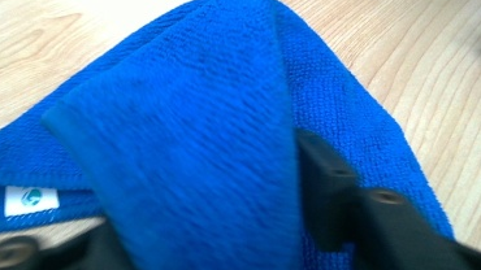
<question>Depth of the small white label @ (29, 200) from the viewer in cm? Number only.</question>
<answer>9.7</answer>
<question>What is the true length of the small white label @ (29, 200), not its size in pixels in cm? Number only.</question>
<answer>1.7</answer>
